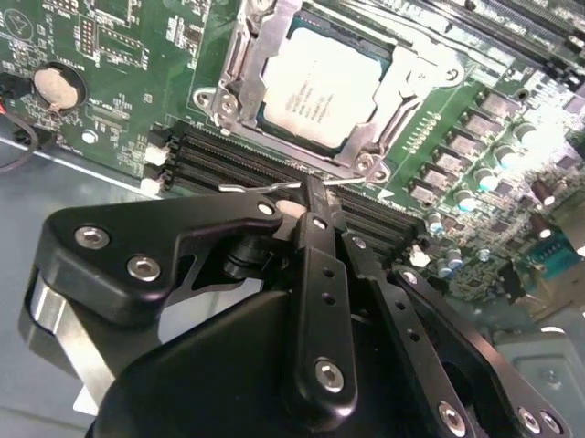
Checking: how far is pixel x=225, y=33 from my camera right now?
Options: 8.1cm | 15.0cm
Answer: 15.0cm
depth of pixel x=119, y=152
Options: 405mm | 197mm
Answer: 197mm
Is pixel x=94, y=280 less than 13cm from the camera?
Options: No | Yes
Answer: Yes
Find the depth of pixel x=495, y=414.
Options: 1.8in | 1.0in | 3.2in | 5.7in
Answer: 3.2in
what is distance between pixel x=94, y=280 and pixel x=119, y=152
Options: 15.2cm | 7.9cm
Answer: 15.2cm
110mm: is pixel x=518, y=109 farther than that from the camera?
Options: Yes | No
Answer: Yes
